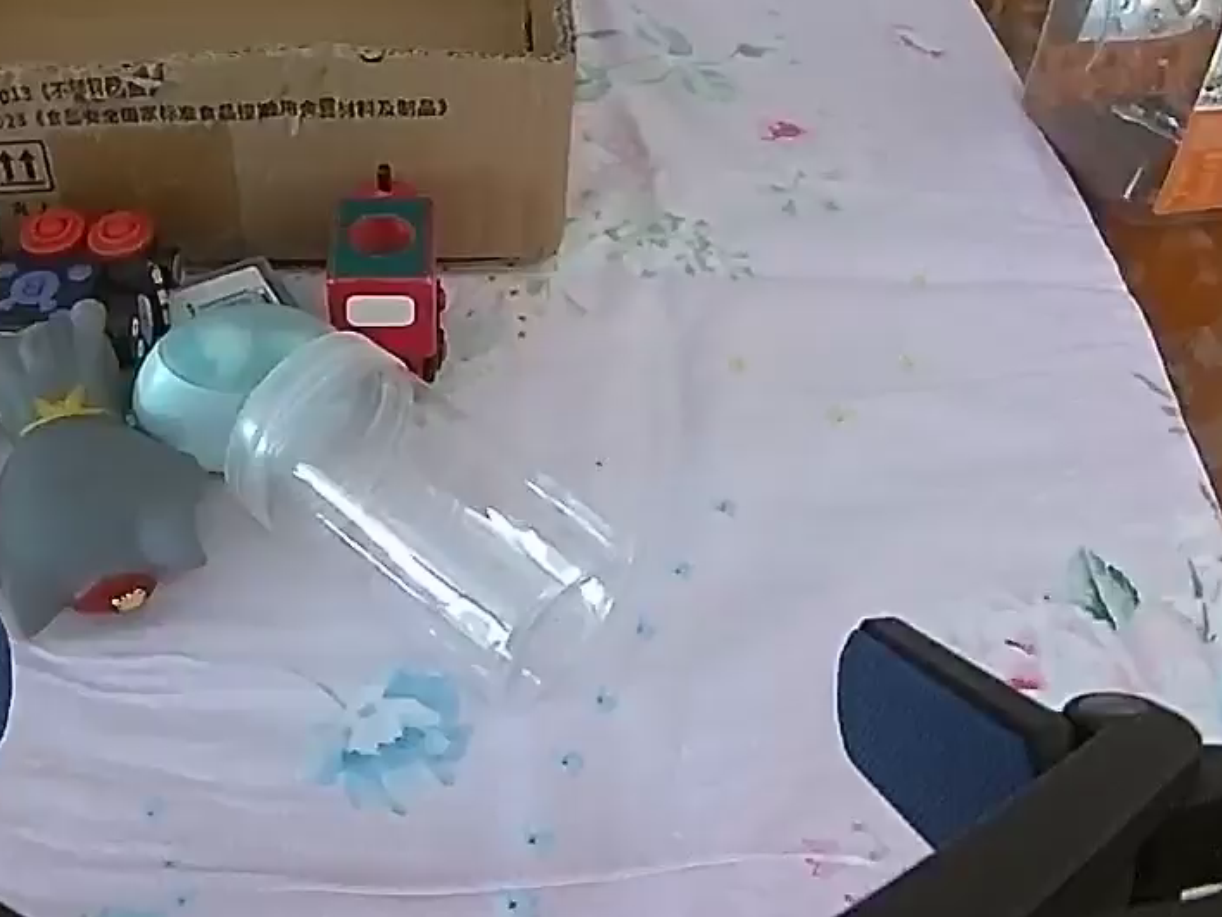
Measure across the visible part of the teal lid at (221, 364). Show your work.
Real size ≈ 4.3 cm
Edge pixels: (162, 439), (271, 301)
Size in the image = √((271 - 162)² + (439 - 301)²) = 176 px
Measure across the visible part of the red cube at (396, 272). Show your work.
Real size ≈ 2.8 cm
Edge pixels: (327, 274), (437, 271)
Size in the image = √((437 - 327)² + (274 - 271)²) = 110 px
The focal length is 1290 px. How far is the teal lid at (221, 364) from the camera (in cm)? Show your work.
Depth = focal length · real size / size in the image = 1290 · 4.3 / 176 = 31.5 cm
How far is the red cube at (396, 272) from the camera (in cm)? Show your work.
Depth = focal length · real size / size in the image = 1290 · 2.8 / 110 = 32.8 cm
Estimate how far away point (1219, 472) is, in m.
0.34
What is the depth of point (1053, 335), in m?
0.38
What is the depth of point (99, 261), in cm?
34.6
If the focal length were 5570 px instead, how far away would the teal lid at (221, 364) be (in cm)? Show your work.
Depth = focal length · real size / size in the image = 5570 · 4.3 / 176 = 136.1 cm
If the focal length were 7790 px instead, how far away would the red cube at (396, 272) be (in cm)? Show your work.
Depth = focal length · real size / size in the image = 7790 · 2.8 / 110 = 198.3 cm
